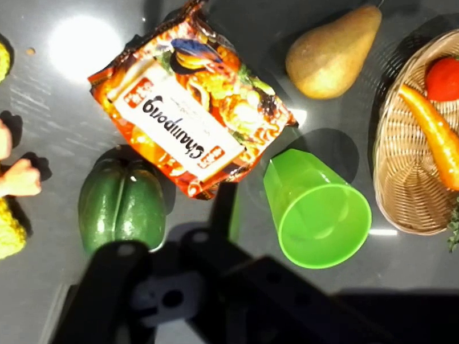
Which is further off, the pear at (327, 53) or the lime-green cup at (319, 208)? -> lime-green cup
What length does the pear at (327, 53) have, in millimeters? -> 85
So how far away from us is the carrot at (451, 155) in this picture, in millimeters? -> 448
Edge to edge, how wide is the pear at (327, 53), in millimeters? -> 58
